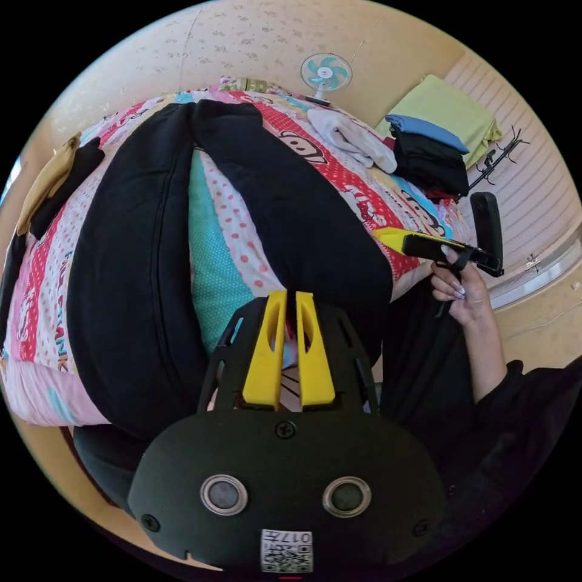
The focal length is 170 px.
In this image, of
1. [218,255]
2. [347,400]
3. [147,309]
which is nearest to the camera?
[347,400]

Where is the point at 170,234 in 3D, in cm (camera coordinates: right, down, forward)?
(-13.6, -6.9, 15.3)

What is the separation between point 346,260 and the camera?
0.207m

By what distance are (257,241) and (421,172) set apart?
639mm

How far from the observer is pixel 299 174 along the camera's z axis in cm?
23.8

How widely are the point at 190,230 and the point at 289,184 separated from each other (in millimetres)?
156

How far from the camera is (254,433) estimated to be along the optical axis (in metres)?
0.044

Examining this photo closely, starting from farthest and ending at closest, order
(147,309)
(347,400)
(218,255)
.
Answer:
(218,255) > (147,309) > (347,400)

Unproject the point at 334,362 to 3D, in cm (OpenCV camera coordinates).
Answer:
(1.9, 3.1, 7.5)

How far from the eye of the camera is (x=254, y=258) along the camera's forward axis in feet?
0.604

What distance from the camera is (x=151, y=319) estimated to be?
124mm

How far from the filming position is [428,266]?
1.056 ft

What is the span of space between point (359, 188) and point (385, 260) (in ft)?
0.646

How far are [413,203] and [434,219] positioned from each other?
9.1cm

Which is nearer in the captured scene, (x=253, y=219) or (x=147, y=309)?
(x=147, y=309)

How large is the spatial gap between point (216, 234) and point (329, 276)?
14.2cm

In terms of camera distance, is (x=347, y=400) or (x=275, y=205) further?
(x=275, y=205)

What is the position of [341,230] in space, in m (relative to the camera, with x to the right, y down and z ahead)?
(0.065, -0.091, 0.218)

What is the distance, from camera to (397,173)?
472 millimetres

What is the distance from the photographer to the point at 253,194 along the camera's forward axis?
207 millimetres

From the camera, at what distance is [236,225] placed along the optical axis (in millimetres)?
196

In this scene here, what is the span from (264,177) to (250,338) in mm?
248

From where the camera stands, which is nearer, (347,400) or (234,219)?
(347,400)
